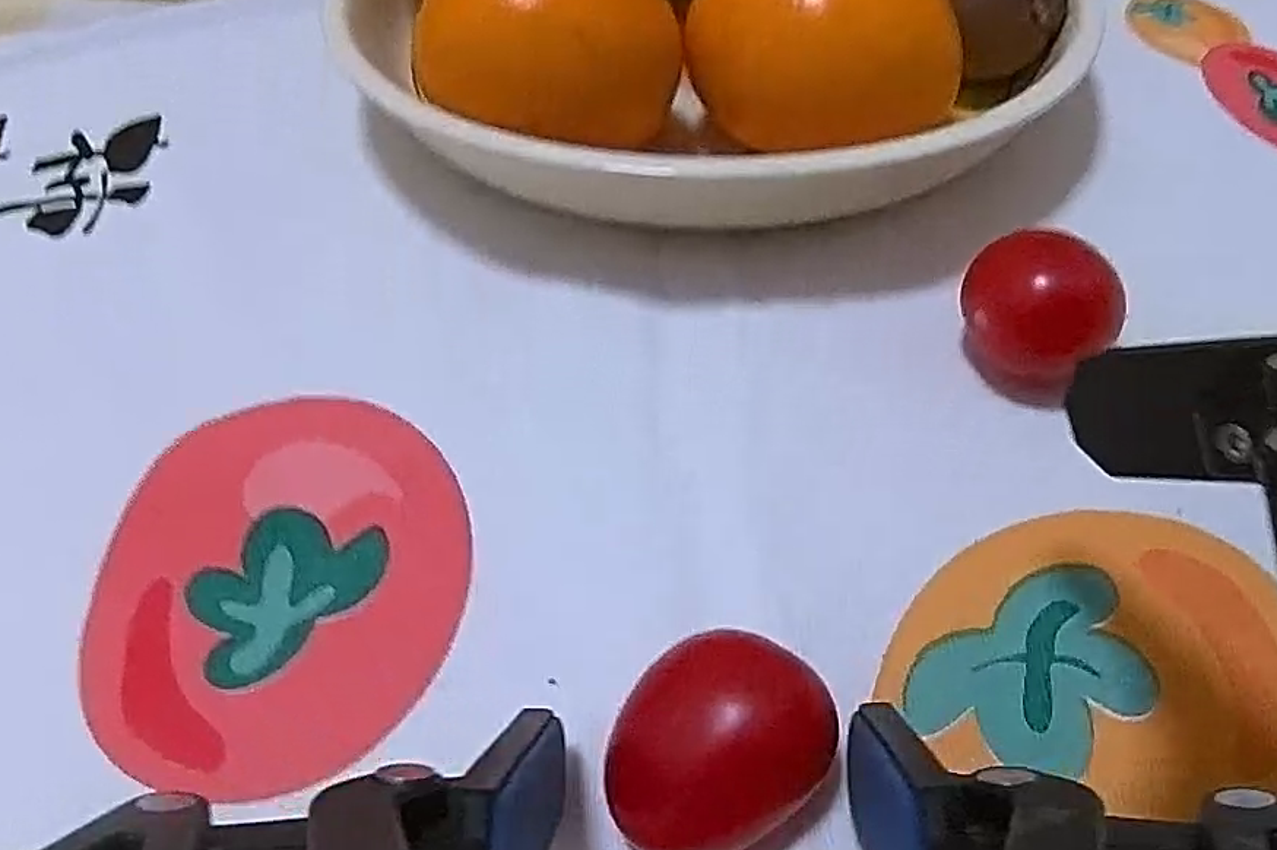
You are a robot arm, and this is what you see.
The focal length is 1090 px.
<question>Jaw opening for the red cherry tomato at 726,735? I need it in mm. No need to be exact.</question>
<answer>35 mm</answer>
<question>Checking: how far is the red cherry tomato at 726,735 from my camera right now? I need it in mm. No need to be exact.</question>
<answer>145 mm</answer>
